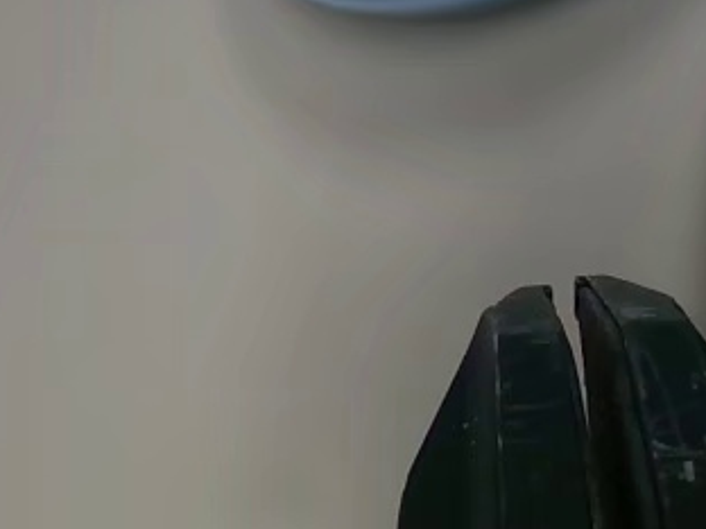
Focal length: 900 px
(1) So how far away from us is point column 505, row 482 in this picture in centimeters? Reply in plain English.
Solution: I'd estimate 6.6 cm.
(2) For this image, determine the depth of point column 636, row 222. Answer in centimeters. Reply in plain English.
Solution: Close to 15.1 cm.
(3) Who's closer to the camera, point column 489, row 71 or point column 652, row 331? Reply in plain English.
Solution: Looks like point column 652, row 331.
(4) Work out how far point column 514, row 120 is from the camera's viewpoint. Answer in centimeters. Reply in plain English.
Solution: Roughly 17.2 cm.
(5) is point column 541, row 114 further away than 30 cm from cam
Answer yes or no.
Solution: No
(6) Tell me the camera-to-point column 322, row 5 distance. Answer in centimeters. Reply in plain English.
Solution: Estimated at 21.4 cm.
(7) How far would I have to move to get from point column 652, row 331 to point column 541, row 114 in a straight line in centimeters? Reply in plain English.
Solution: ~9.8 cm
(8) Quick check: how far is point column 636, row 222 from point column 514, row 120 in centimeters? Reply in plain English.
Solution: I'd say 3.4 cm.
